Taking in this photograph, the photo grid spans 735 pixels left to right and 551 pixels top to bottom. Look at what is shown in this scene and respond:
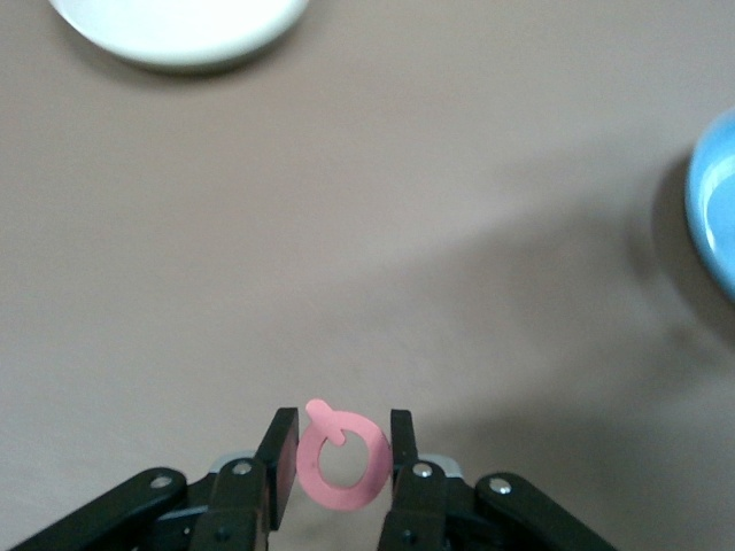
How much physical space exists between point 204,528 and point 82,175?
29.0cm

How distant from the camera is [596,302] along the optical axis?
288 mm

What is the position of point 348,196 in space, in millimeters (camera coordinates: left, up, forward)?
(15, 57, 304)

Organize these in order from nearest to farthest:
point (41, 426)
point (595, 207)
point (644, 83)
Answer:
point (41, 426) < point (595, 207) < point (644, 83)

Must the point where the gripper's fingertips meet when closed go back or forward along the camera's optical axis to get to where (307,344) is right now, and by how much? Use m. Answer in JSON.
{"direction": "forward", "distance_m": 0.100}

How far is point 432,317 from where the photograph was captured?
0.906 ft

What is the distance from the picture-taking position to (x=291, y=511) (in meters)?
0.231

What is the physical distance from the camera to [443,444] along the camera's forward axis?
0.816 ft

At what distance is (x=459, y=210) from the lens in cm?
30.6

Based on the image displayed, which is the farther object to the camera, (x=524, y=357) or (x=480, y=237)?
(x=480, y=237)

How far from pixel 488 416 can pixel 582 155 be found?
0.209 m

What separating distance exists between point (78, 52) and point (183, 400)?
0.924ft

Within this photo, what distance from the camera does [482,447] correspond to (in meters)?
0.250

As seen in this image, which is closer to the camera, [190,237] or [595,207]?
[190,237]

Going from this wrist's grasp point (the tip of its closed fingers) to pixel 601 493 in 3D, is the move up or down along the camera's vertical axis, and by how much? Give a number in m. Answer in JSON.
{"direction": "down", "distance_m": 0.056}

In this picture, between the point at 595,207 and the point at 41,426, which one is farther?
the point at 595,207

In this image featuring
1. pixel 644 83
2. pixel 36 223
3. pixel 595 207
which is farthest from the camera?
pixel 644 83

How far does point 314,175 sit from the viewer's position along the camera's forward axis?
309mm

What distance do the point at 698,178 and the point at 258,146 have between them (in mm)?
297

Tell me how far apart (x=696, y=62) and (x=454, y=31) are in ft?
0.690

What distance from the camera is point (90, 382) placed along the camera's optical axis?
0.248m

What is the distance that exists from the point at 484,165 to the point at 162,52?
10.06 inches

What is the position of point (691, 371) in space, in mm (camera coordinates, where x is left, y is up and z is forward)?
(-200, -57, 275)

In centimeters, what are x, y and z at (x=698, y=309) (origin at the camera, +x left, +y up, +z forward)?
(-21.7, -1.9, 29.1)

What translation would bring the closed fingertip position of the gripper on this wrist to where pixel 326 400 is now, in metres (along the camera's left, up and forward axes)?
(0.015, -0.006, 0.089)

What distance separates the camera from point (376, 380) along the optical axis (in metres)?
0.259

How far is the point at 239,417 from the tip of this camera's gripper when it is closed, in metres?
0.105
